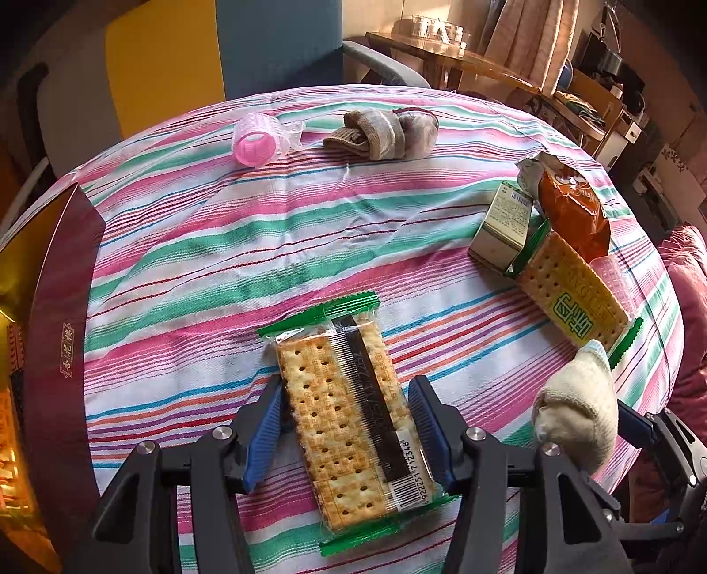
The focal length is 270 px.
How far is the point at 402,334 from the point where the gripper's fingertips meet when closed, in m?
0.036

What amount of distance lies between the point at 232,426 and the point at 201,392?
5.0cm

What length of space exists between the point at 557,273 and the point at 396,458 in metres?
0.145

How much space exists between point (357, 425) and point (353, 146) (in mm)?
202

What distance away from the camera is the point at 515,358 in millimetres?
132

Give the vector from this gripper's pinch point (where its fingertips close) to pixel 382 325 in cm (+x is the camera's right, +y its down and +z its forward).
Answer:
(1.8, -2.6, 0.9)

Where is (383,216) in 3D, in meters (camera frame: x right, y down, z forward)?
(0.024, -0.063, 0.176)

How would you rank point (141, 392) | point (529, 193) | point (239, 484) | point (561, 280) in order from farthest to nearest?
1. point (529, 193)
2. point (561, 280)
3. point (141, 392)
4. point (239, 484)

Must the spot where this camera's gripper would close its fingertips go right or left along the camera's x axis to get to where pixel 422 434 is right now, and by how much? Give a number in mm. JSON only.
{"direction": "right", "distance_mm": 28}

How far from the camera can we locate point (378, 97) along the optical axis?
0.901ft

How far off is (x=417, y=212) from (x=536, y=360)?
0.419ft

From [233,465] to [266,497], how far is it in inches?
1.87

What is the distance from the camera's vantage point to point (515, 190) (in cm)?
16.4

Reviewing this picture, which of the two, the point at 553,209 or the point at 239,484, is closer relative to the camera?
the point at 239,484

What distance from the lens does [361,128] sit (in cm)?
19.3

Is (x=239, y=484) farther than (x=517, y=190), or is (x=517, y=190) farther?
(x=517, y=190)

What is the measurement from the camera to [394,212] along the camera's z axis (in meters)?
0.179

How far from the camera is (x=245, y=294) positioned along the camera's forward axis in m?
0.142

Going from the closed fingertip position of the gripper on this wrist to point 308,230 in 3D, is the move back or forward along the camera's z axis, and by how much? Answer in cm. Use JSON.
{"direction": "forward", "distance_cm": 3.6}

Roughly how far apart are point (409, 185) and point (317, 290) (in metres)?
0.119

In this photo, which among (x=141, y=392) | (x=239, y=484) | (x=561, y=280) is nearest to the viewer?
(x=239, y=484)

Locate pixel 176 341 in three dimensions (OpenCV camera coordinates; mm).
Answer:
(-94, 18, 127)

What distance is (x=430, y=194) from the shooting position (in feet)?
0.629

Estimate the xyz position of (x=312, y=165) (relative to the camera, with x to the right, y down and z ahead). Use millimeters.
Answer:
(-29, -117, 199)

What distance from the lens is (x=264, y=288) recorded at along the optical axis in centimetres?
14.5

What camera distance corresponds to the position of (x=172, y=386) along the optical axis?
11.6cm
